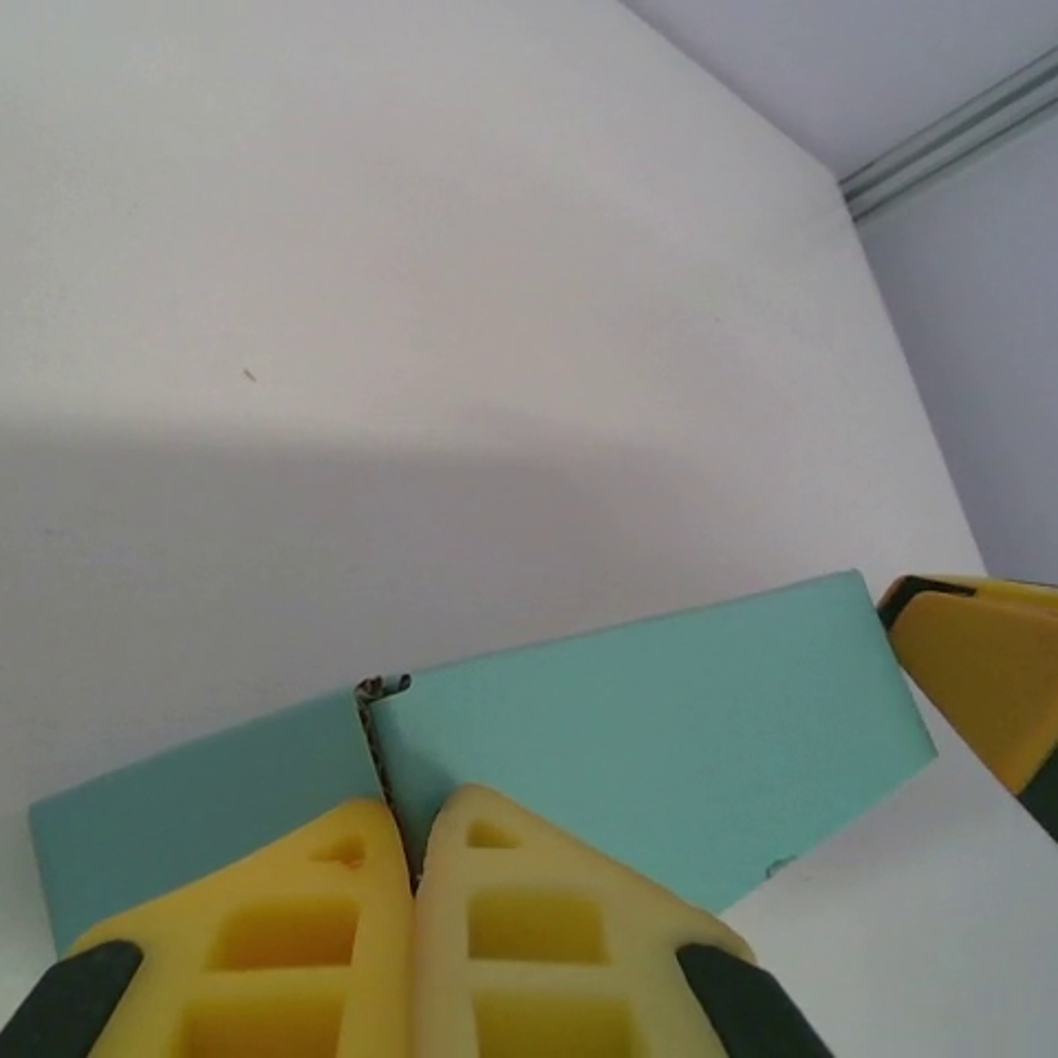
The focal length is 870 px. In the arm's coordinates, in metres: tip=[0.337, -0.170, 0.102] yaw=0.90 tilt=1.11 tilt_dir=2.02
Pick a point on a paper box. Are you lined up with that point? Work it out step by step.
Paper box: at (653, 728)
Spot straight below the gripper: (156, 885)
Gap right in the image ≈ 0.053 m
Gap up in the image ≈ 0.023 m
Image right, in the arm's axes = (cos(yaw), sin(yaw)) = (cos(0.90), sin(0.90)) = (0.622, 0.783)
Image up, in the arm's axes = (-sin(yaw), cos(yaw)) = (-0.783, 0.622)
Move = gap right × image right + gap up × image up = 0.053 × (0.622, 0.783) + 0.023 × (-0.783, 0.622) = (0.015, 0.056) m
Target = tip + move = (0.337, -0.170) + (0.015, 0.056) = (0.352, -0.114) m
Distance to move = √(0.015² + 0.056²) = 0.058 m
Lined up (within 0.02 m)? 0.058 ≥ 0.02, so no
